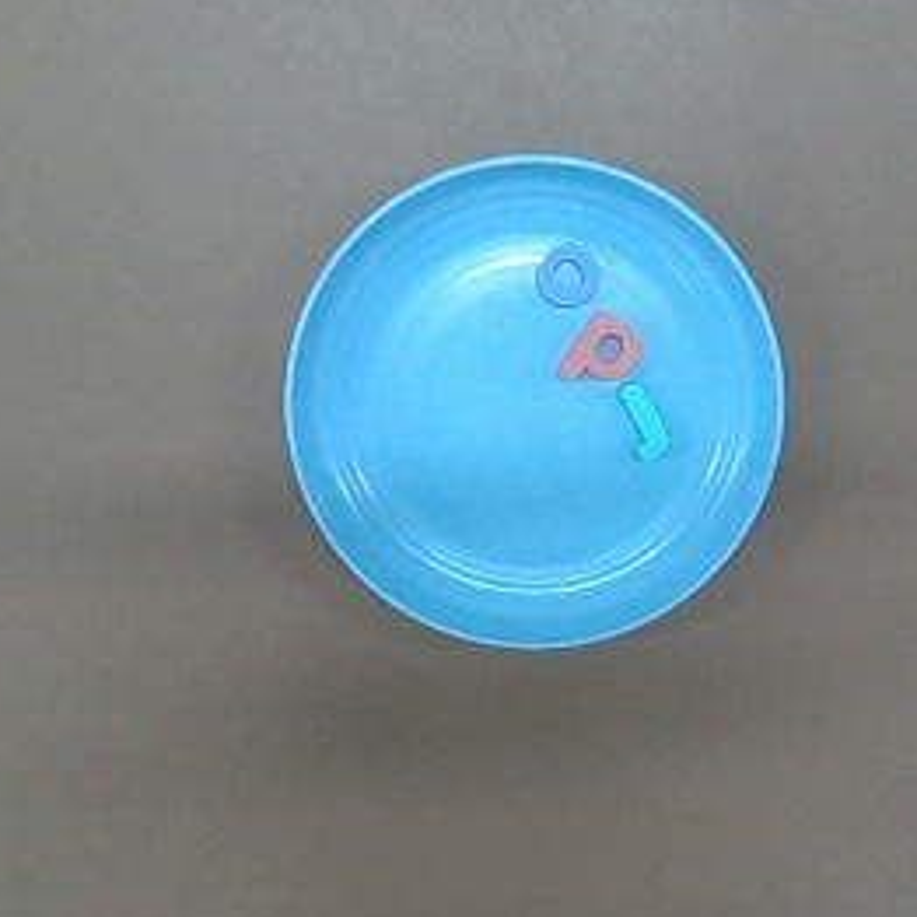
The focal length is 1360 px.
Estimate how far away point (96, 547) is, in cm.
57.4
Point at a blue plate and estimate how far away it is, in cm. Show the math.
Location: (540, 365)
Edge pixels: (285, 402), (782, 402)
Size in pixels = 782 − 285 = 497 px
Actual size ≈ 19.7 cm
Depth = focal length × actual size ÷ size in pixels = 1360 × 19.7 ÷ 497 = 53.9 cm
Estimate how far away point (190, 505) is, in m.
0.571
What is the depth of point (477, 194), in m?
0.528
